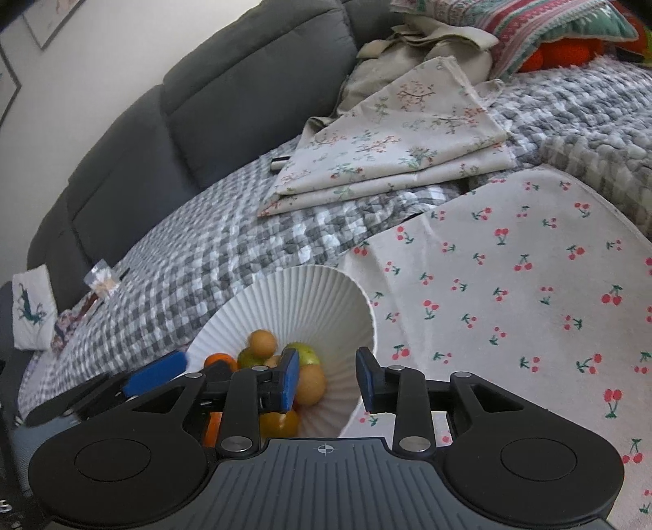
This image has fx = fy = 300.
measured depth of the spot at (521, 185): 23.0 centimetres
the spot at (371, 67) z-depth: 48.1 centimetres
estimated depth of the spot at (139, 149): 75.6 centimetres
the spot at (501, 367) → the spot at (521, 185) length: 17.0 centimetres
the spot at (377, 117) camera range: 40.0 centimetres
the spot at (361, 227) depth estimate: 30.9 centimetres
relative depth the spot at (262, 107) wrt the spot at (501, 367): 49.5 centimetres
